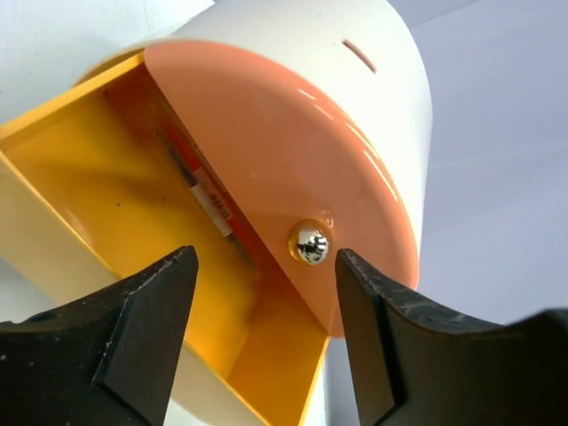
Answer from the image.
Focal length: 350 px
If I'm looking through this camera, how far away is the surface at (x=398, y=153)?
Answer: ~0.168 m
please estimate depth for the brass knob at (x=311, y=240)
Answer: ~0.169 m
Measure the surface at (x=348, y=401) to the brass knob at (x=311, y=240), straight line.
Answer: ~0.531 m
